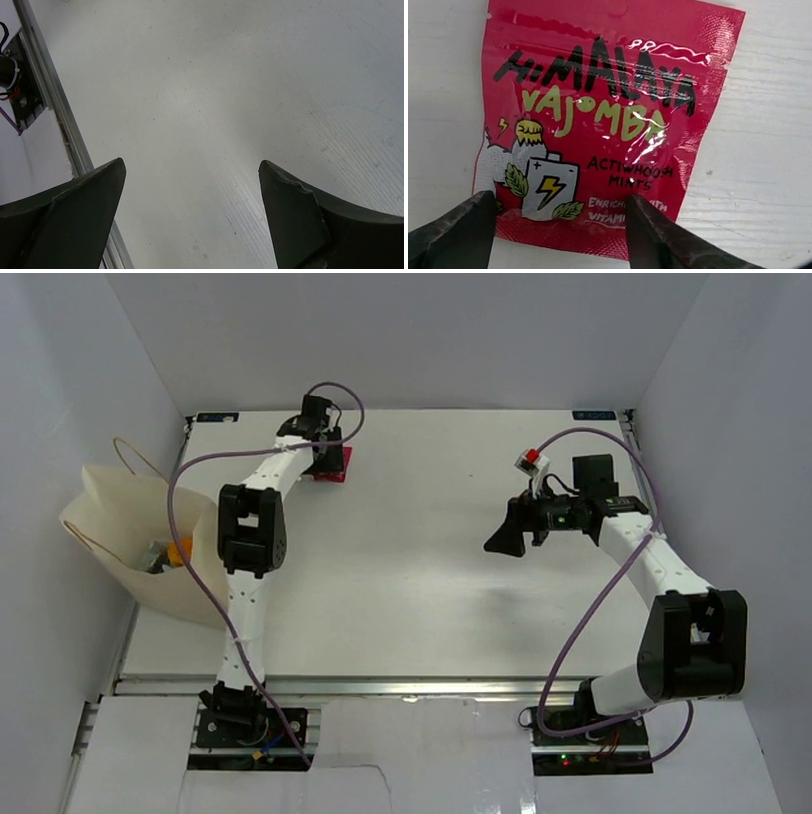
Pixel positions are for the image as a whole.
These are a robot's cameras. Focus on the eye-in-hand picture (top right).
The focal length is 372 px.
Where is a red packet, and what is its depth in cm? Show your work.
Pixel: (607, 99)
Opposite edges: (482, 94), (700, 138)
Span in pixels = sqrt((700 - 482)^2 + (138 - 94)^2) = 222 px
Physical span ≈ 7.7 cm
Depth = focal length * physical span / span in pixels = 372 * 7.7 / 222 = 12.9 cm
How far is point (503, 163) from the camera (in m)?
0.132
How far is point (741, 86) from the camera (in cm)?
14.1
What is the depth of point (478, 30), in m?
0.136
